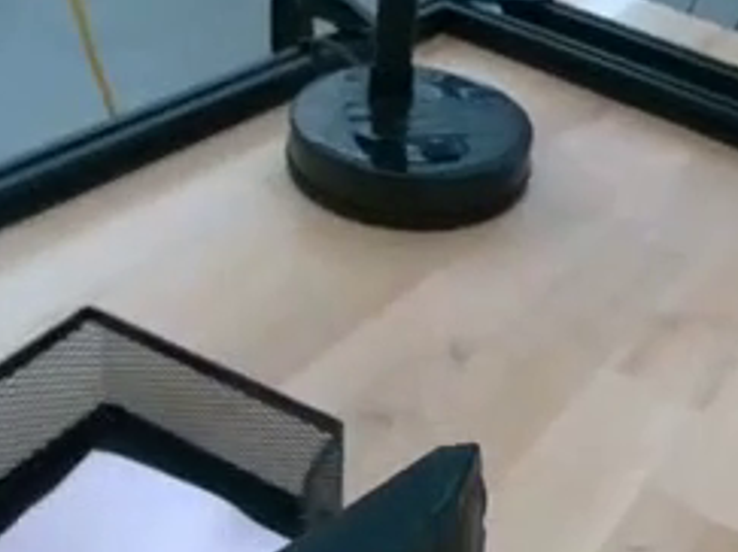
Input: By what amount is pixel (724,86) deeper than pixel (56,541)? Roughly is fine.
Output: By about 29 cm.
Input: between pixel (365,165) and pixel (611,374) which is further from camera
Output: Pixel (365,165) sits farther back.
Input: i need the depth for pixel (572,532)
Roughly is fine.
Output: It's about 34 cm away.
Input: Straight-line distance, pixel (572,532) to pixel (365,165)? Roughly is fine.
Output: Best guess: 22 cm.
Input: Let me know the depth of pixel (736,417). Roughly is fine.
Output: About 39 cm from the camera.
